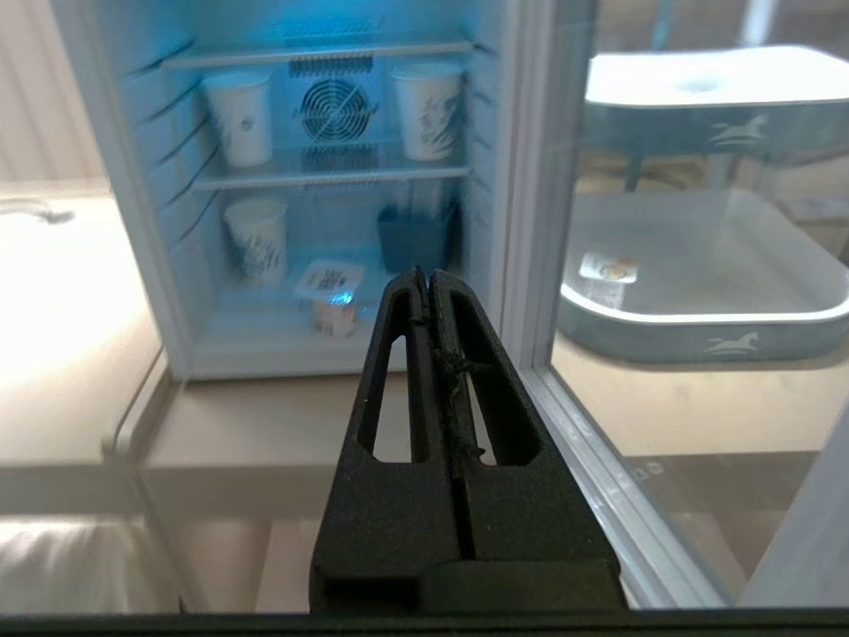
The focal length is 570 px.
Input: Before the grasp: does the small squat white plastic cup near <254, 215> fit within a 2.6 cm grip aperture? Answer yes or no.
Output: No.
Input: How much length does the small squat white plastic cup near <254, 215> have?
Output: Around 10.6 cm.
